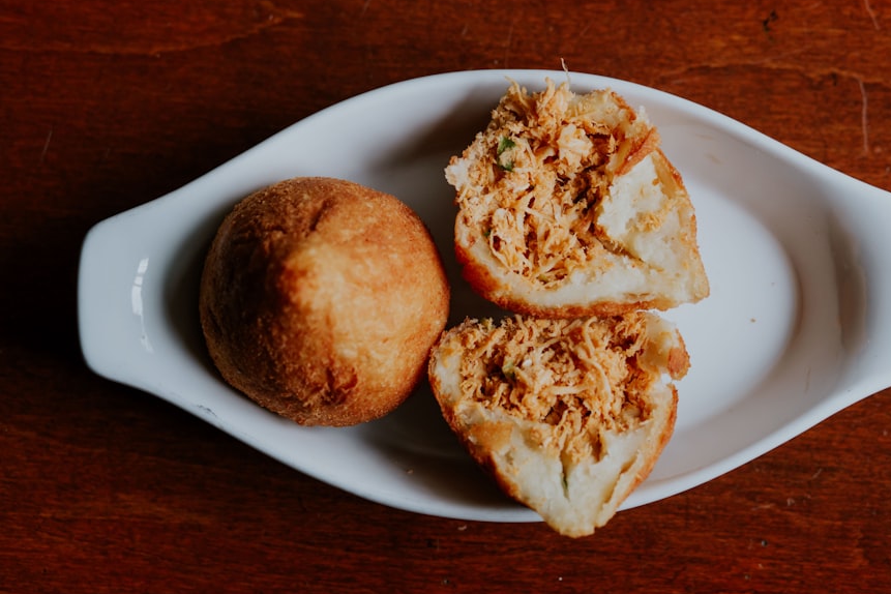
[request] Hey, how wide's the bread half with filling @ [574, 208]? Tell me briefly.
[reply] Around 2.3 inches, I'd say.
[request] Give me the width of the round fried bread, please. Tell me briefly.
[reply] About 2.4 inches.
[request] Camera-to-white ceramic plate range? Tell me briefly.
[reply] About 11.7 inches.
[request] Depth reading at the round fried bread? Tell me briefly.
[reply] 9.5 inches or so.
